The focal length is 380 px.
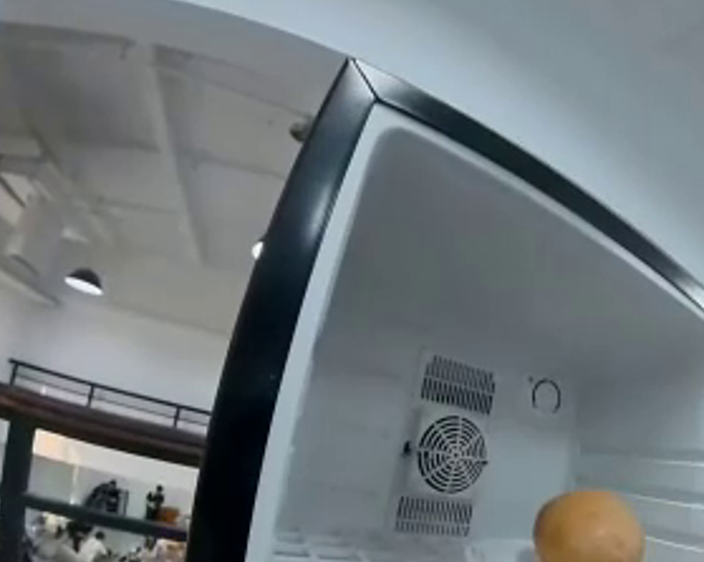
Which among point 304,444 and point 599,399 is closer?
point 304,444

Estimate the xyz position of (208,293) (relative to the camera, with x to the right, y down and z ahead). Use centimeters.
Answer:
(-162.2, 9.9, 443.8)

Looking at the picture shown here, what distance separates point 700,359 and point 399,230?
1.020ft

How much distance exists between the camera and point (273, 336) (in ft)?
0.468

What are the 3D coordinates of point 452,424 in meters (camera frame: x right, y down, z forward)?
(0.099, 0.143, 0.354)

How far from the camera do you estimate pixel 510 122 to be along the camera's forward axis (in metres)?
1.368

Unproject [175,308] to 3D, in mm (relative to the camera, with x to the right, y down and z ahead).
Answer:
(-2000, 244, 4380)

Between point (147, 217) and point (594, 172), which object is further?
point (147, 217)

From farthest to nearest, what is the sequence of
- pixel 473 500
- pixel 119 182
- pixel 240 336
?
pixel 119 182 > pixel 473 500 > pixel 240 336

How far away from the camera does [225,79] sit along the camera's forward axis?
297.0cm

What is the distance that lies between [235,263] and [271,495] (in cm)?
451.5

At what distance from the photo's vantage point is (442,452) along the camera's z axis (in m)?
0.340

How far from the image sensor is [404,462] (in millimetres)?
336

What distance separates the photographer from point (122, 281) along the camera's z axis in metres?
4.322

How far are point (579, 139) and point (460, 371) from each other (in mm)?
1530

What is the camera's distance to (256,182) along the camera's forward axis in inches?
148.54

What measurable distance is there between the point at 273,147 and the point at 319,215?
3523 mm

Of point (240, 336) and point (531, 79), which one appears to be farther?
point (531, 79)

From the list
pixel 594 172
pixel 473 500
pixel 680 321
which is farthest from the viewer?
pixel 594 172

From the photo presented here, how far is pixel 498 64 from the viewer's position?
1.461 metres

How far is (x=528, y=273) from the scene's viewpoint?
0.263m

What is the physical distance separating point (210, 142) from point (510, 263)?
12.350 ft

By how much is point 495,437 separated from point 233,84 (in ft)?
10.893
